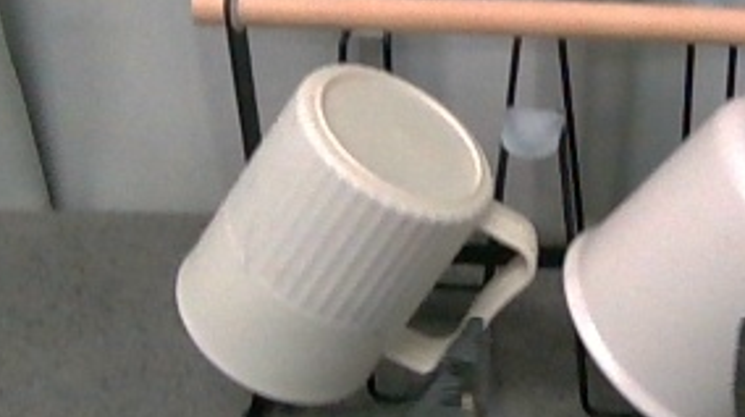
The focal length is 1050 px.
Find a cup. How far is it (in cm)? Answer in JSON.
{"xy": [360, 195], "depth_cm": 32.2}
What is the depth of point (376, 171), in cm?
32.9
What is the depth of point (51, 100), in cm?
54.6
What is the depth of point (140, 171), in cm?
56.0
